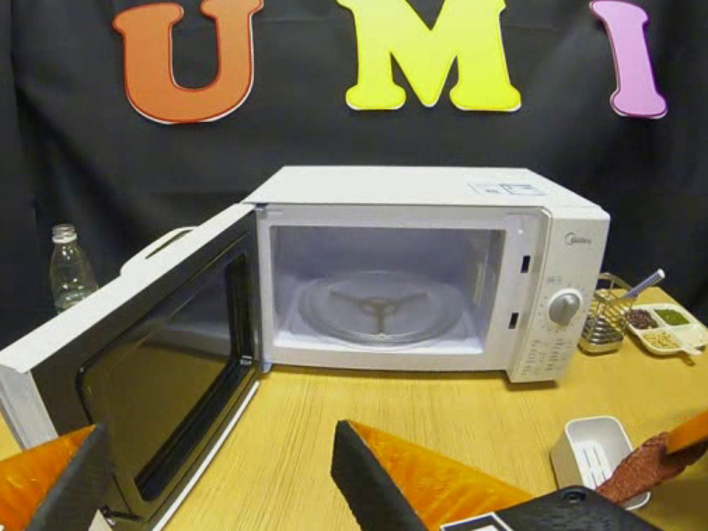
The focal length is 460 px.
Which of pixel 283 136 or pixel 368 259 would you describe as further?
pixel 283 136

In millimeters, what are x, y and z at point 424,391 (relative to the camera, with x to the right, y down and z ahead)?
(88, 165, 504)

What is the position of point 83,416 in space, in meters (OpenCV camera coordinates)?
(-0.136, 0.095, 0.192)

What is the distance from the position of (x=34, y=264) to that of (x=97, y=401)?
753mm

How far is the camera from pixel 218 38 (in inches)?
27.49

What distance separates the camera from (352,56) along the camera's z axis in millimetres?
734

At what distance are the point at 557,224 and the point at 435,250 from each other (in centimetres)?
24.5

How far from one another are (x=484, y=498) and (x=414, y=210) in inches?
14.20

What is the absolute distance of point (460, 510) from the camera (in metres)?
0.096

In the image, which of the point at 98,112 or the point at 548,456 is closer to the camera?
the point at 548,456

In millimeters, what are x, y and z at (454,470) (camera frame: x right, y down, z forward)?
(33, 67, 117)

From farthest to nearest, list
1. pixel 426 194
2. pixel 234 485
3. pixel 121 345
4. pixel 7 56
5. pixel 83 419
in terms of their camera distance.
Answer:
1. pixel 7 56
2. pixel 426 194
3. pixel 234 485
4. pixel 121 345
5. pixel 83 419

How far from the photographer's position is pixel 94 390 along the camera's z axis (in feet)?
0.671

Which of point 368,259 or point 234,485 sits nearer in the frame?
point 234,485

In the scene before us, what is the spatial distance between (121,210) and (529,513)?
875mm

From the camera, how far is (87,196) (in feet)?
2.555

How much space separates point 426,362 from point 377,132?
1.575ft

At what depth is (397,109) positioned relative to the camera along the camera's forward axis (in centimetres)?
77.1

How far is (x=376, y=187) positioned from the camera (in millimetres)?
514

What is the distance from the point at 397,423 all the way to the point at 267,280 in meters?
0.228

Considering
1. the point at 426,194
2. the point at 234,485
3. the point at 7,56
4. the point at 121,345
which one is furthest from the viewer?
the point at 7,56

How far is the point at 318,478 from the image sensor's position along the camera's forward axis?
37.2cm

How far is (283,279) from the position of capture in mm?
544
